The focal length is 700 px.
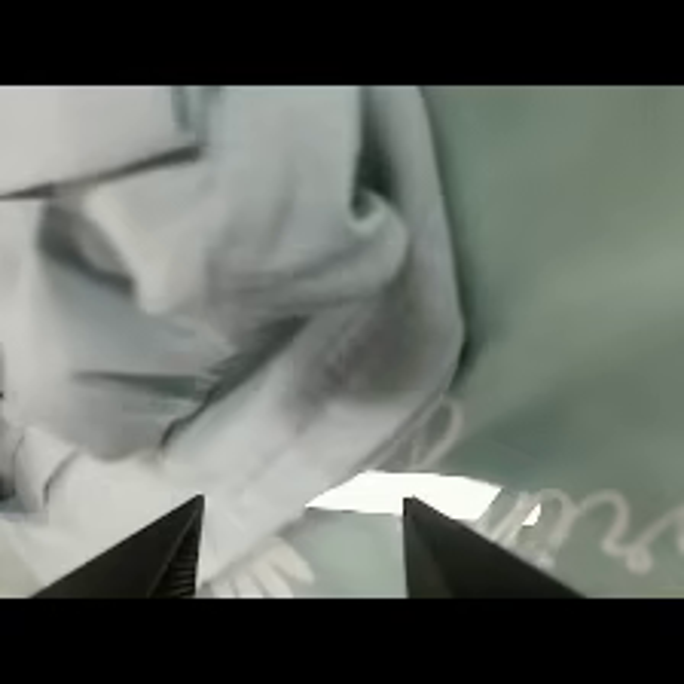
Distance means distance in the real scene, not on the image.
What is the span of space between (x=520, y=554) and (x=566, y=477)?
2.9 cm

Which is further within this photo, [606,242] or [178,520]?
[178,520]

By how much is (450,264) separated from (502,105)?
33 millimetres

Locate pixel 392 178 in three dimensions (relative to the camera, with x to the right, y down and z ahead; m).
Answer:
(0.020, -0.041, 0.144)

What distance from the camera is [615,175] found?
11.8 centimetres

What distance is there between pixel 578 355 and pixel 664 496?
0.107ft

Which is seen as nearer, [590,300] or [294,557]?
[590,300]

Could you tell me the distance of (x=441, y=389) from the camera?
16.4 cm

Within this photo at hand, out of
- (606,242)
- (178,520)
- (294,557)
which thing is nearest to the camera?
(606,242)

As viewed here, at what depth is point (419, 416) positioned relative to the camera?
0.565ft

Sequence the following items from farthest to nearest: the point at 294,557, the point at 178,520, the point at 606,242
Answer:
1. the point at 294,557
2. the point at 178,520
3. the point at 606,242

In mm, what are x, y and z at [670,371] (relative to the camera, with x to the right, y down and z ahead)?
(67, -2, 127)

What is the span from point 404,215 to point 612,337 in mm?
48

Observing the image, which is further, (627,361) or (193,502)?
(193,502)

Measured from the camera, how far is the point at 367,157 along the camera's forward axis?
0.145m

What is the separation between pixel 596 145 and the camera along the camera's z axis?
118 mm

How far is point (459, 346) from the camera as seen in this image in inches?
6.11

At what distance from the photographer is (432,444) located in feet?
0.571

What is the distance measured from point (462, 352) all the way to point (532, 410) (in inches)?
0.76

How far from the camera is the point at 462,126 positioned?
0.132 meters

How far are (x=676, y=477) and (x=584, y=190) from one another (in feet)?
0.190

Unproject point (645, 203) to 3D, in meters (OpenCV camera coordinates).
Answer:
(0.058, -0.030, 0.117)

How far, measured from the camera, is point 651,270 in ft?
0.398
